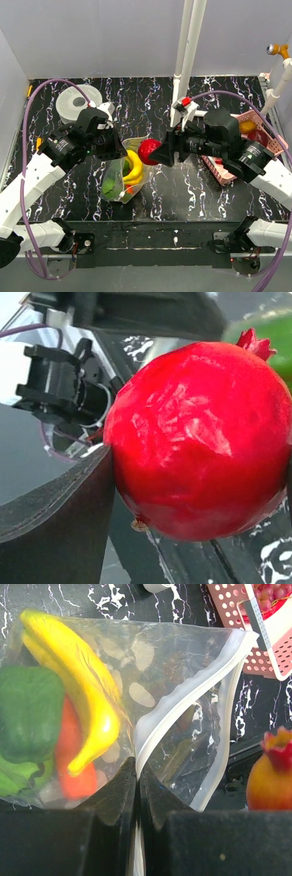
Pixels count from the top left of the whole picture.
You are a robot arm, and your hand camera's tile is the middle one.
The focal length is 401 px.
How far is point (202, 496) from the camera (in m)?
0.126
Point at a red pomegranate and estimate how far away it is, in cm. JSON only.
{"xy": [203, 438], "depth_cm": 12.4}
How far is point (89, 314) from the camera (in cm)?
19.7
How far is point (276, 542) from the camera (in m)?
0.418
